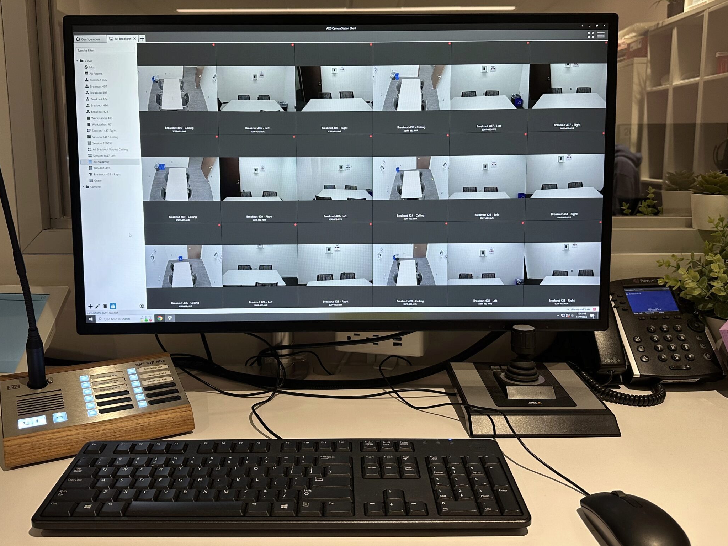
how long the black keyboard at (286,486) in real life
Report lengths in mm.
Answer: I'd guess 422 millimetres.
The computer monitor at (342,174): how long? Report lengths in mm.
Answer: close to 633 millimetres
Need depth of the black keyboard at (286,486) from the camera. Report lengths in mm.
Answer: Close to 657 millimetres.
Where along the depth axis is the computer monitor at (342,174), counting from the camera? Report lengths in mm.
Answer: It's 855 millimetres away.
